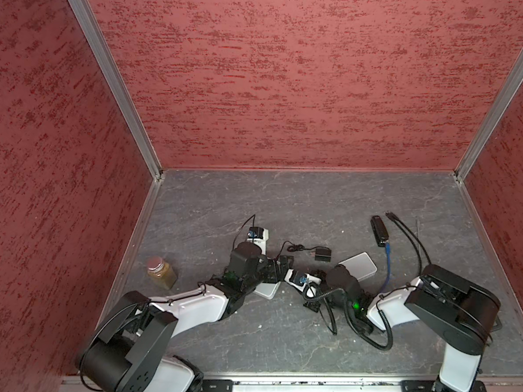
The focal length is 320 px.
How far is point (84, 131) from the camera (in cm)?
85.2
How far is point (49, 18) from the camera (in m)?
0.731
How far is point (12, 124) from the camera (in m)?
0.635
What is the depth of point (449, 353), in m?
0.586
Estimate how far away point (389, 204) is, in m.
1.145
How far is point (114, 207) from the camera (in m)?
0.997
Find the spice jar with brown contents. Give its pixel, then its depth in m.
(164, 272), 0.870 m
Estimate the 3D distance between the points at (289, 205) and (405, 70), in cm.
56.6
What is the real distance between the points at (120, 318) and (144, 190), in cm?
83.3
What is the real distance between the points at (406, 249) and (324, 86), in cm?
57.6
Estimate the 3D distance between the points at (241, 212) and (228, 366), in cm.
48.7
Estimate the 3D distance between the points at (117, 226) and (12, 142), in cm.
43.6
